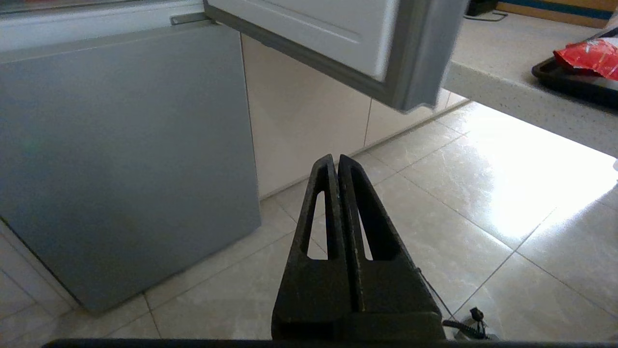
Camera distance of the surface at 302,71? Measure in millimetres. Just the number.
1051
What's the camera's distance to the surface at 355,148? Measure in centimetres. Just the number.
151.9
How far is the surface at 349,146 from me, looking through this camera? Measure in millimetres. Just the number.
1472
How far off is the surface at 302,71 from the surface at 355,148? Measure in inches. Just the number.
22.5
